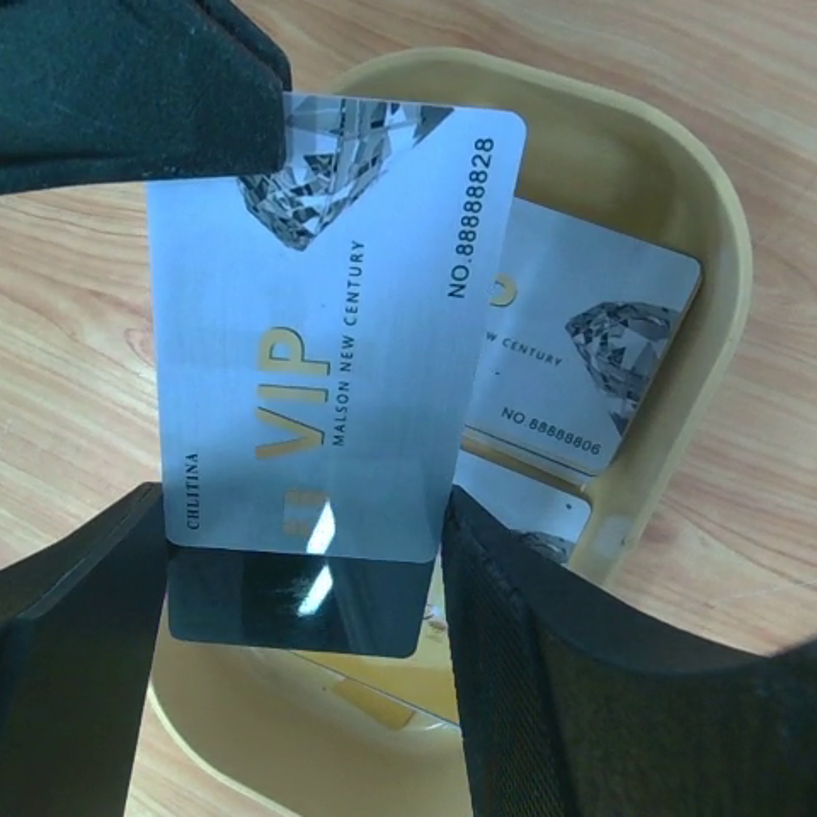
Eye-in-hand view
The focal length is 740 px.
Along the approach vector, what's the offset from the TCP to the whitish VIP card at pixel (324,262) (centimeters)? 1.0 centimeters
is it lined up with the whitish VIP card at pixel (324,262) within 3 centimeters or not nope
